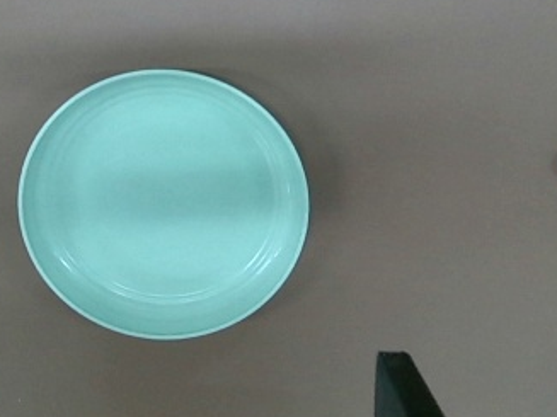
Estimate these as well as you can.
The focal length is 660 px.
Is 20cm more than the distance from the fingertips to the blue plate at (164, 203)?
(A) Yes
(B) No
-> B
